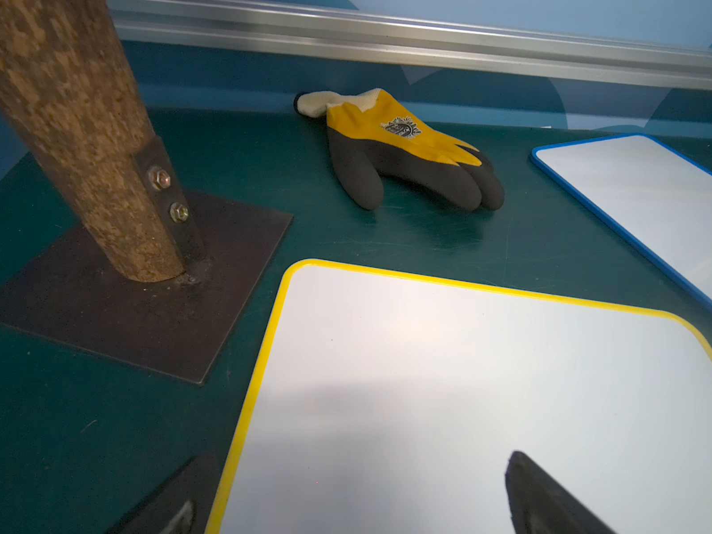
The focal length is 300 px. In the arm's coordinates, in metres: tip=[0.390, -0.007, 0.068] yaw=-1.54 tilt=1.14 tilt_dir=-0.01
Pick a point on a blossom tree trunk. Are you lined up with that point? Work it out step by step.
Blossom tree trunk: pixel (72, 138)
Where the gripper would land, going straight down: (346, 482)
Gap right in the picture ~ -0.124 m
Gap up in the picture ~ 0.105 m
Picture right, in the arm's axes = (cos(yaw), sin(yaw)) = (cos(-1.54), sin(-1.54)) = (0.031, -1.000)
Picture up, in the arm's axes = (-sin(yaw), cos(yaw)) = (1.000, 0.031)
Move = gap right * picture right + gap up * picture up = -0.124 * (0.031, -1.000) + 0.105 * (1.000, 0.031) = (0.101, 0.127) m
Goal = tip + move = (0.390, -0.007) + (0.101, 0.127) = (0.491, 0.120) m
Distance to move = sqrt(0.101**2 + 0.127**2) = 0.162 m
Lined up (within 0.02 m)? 0.162 >= 0.02, so no
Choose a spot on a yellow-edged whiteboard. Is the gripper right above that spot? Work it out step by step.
Yellow-edged whiteboard: pixel (465, 392)
Where the gripper would land, going straight down: (346, 482)
Gap right in the picture ~ 0.067 m
Gap up in the picture ~ 0.042 m
Picture right, in the arm's axes = (cos(yaw), sin(yaw)) = (cos(-1.54), sin(-1.54)) = (0.031, -1.000)
Picture up, in the arm's axes = (-sin(yaw), cos(yaw)) = (1.000, 0.031)
Move = gap right * picture right + gap up * picture up = 0.067 * (0.031, -1.000) + 0.042 * (1.000, 0.031) = (0.044, -0.066) m
Goal = tip + move = (0.390, -0.007) + (0.044, -0.066) = (0.434, -0.073) m
Distance to move = sqrt(0.044**2 + (-0.066)**2) = 0.079 m
Lined up (within 0.02 m)? 0.079 >= 0.02, so no
